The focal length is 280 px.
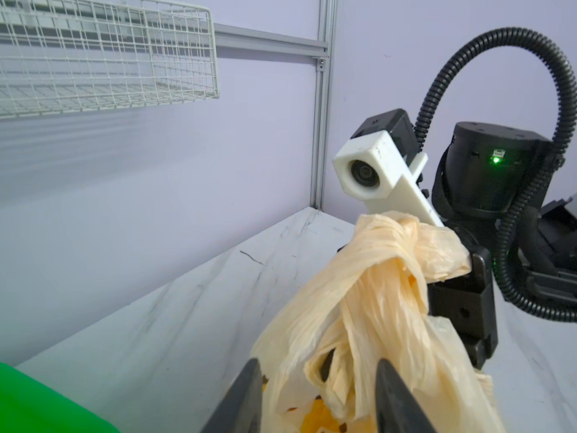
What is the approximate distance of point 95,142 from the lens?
43.1 centimetres

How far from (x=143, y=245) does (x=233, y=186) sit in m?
0.201

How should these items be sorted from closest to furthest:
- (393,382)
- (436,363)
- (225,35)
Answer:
(393,382) → (436,363) → (225,35)

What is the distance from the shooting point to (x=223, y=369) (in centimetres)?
40.1

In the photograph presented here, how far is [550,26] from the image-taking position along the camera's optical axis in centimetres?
43.3

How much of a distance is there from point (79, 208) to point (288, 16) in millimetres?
513

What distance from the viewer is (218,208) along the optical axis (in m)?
0.620

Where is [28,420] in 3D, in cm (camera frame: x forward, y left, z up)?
(28.1, 22.7, -16.9)

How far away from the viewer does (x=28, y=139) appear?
1.249 feet

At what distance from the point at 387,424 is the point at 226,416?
4.4 cm

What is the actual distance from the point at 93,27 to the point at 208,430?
0.449 meters

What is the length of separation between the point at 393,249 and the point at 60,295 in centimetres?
50.8

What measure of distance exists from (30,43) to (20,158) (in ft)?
0.410

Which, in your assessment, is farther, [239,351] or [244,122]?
[244,122]

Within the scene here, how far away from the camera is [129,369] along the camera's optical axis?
0.405 meters

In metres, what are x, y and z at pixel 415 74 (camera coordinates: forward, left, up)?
(0.597, -0.280, 0.291)

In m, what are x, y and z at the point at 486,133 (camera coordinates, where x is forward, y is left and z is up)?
(0.181, -0.136, 0.054)

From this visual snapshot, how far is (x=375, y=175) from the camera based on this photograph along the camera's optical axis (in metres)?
0.161

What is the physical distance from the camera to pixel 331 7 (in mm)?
664

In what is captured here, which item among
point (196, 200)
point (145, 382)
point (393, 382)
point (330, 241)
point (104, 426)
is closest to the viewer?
point (393, 382)

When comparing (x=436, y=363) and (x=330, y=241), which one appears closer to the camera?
(x=436, y=363)

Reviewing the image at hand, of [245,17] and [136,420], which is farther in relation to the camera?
[245,17]

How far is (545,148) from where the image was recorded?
166 millimetres
